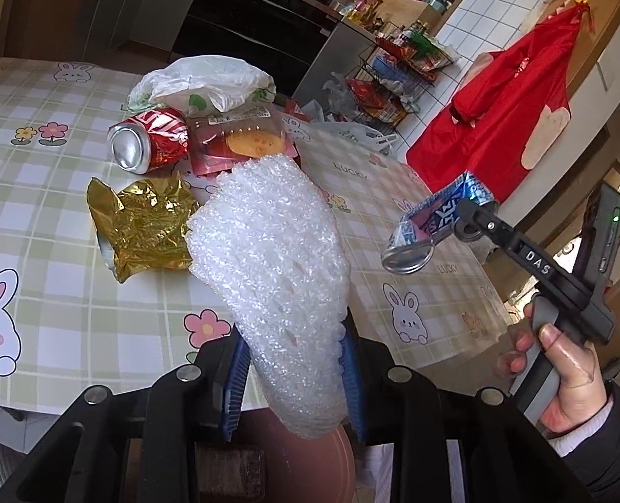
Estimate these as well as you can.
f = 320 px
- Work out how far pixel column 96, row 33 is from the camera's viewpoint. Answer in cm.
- Approx. 94 centimeters
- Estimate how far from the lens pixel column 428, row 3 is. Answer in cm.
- Approx. 141 centimeters
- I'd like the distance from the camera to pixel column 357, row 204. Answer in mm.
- Approx. 561 millimeters
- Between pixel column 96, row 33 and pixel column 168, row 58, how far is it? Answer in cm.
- Approx. 75 centimeters
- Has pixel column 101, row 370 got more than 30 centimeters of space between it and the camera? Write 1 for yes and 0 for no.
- 0
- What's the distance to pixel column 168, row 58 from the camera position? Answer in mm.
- Approx. 1635 millimeters
